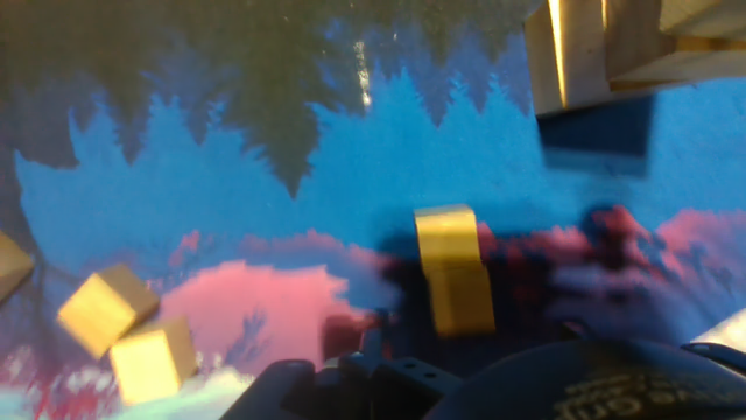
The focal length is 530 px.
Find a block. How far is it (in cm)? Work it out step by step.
Location: (112, 303)
Edges: (83, 284), (129, 330)
Apparent size = sqrt((129 - 83)**2 + (330 - 284)**2) = 65 px
Real size ~ 3.3 cm
Depth = focal length * real size / apparent size = 530 * 3.3 / 65 = 26.9 cm
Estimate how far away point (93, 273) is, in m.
0.298
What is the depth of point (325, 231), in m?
0.296
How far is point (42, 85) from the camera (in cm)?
28.8
